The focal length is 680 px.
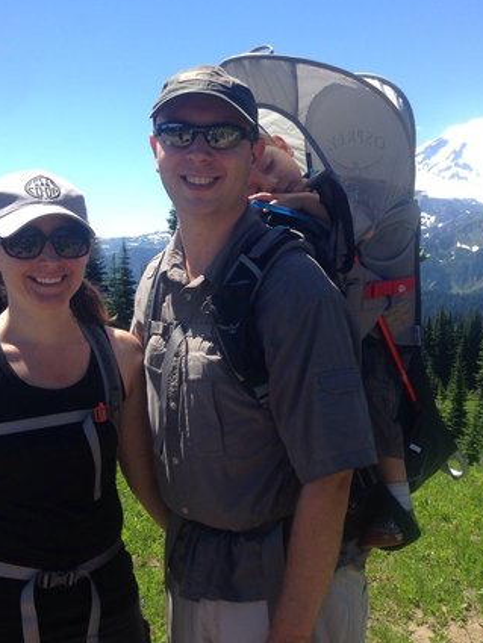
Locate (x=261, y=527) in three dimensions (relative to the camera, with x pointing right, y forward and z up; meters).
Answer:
(0.07, 2.31, -0.71)

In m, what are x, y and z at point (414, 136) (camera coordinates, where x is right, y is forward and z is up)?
(0.73, 2.90, 0.78)

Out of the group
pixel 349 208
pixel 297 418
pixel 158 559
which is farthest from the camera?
pixel 158 559

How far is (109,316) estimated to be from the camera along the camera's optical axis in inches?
112

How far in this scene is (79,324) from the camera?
2686 millimetres

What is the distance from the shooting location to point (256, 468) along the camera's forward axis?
2278 millimetres

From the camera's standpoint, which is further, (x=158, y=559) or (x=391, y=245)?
(x=158, y=559)

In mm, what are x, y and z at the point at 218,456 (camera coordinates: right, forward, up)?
(-77, 2269, -456)

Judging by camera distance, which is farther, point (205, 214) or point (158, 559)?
point (158, 559)

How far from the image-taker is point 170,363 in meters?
2.39

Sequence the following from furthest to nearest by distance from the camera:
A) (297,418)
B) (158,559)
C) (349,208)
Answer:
(158,559) → (349,208) → (297,418)

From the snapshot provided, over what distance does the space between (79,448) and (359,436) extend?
1001mm

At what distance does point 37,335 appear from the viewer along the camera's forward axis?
8.24 feet

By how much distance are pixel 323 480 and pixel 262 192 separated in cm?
121

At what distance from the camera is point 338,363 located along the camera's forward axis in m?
2.09

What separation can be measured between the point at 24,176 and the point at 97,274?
107ft

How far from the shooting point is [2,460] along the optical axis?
7.57 ft

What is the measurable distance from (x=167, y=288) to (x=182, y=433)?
0.59 metres

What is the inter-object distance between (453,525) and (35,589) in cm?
648

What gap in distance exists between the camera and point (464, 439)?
44456 mm

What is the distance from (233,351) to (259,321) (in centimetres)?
13

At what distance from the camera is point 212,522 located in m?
2.33

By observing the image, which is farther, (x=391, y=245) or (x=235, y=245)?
(x=391, y=245)
